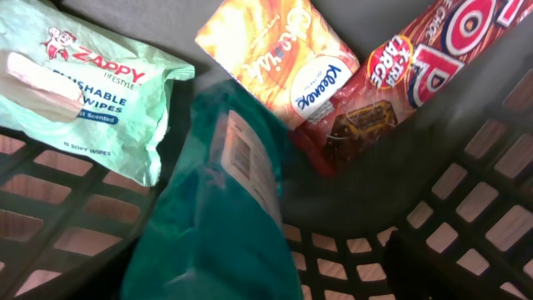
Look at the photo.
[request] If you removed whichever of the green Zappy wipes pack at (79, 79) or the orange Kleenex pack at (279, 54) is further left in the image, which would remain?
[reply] the orange Kleenex pack
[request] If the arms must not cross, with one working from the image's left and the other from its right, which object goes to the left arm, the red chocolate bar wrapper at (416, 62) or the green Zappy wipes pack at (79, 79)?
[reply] the green Zappy wipes pack
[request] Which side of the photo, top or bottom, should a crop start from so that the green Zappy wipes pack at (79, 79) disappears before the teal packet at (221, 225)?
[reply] top
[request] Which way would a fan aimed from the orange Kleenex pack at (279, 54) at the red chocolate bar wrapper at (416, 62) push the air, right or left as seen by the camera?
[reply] right
